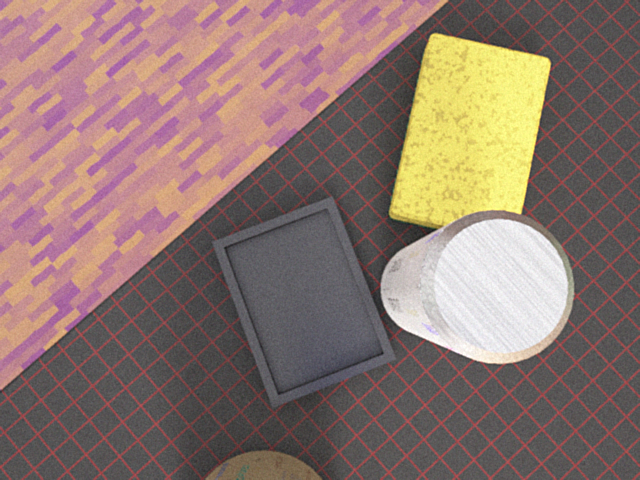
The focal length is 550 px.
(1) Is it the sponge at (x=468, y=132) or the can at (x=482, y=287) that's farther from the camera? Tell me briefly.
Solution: Looks like the sponge.
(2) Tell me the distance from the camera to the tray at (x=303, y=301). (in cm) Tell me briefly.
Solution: 31.4cm or so.
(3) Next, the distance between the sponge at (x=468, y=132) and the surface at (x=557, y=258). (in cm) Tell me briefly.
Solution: approx 13.4cm
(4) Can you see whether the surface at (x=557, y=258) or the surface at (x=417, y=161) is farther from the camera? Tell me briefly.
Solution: Farther: the surface at (x=417, y=161)
